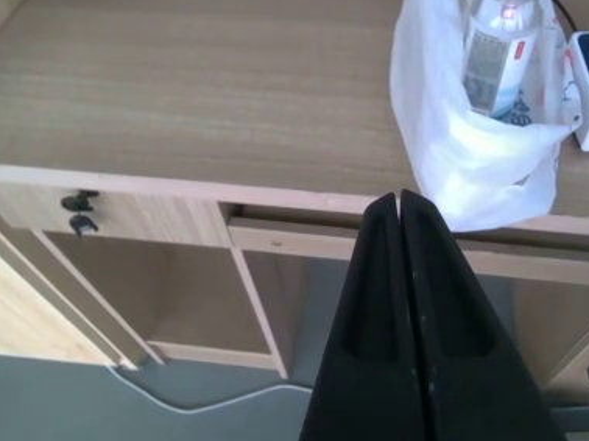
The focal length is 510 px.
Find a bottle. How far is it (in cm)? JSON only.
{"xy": [505, 22], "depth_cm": 38.7}
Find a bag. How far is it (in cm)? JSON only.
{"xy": [483, 161], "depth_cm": 39.1}
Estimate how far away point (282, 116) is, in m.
0.524
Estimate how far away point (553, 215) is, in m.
0.460
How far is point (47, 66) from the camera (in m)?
0.569
